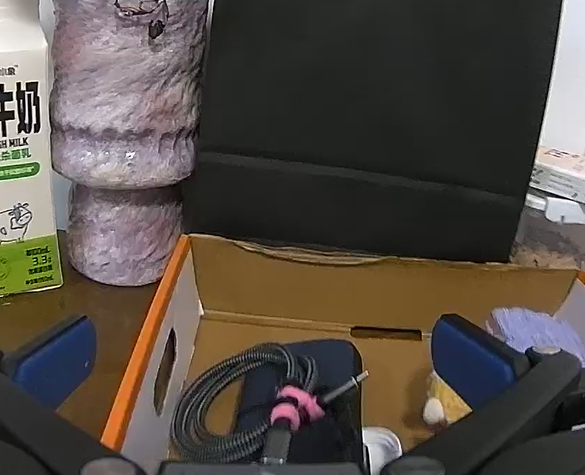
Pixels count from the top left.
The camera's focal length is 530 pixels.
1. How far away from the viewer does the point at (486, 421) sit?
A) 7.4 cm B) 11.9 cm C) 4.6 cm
A) 7.4 cm
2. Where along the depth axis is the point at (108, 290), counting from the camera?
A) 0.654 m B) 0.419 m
B) 0.419 m
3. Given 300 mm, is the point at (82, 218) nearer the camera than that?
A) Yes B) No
B) No
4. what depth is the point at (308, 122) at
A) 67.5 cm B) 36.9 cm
B) 36.9 cm
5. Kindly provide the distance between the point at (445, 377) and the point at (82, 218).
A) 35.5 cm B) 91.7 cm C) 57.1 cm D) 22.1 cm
A) 35.5 cm
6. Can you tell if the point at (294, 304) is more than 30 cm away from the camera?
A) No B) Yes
B) Yes
